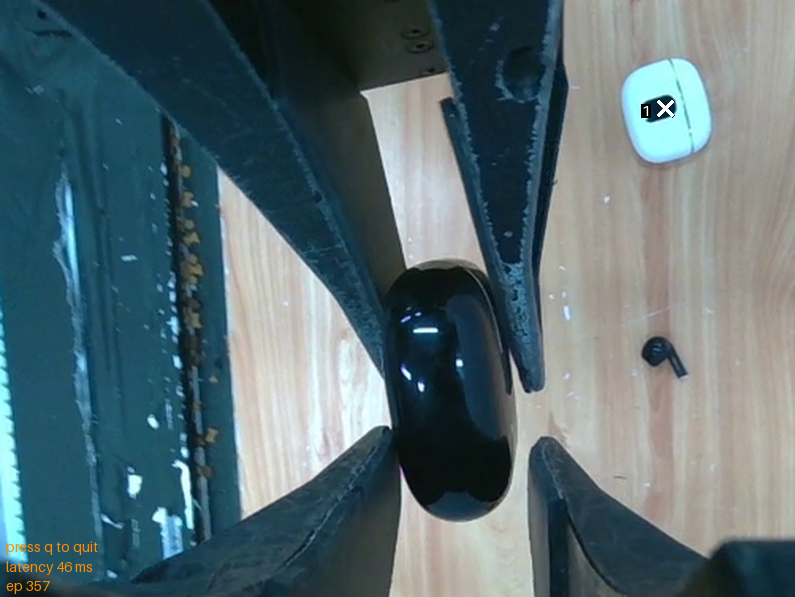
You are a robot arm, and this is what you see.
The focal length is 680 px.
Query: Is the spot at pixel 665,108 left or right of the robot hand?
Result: right
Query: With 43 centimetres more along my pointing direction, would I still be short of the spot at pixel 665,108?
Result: no
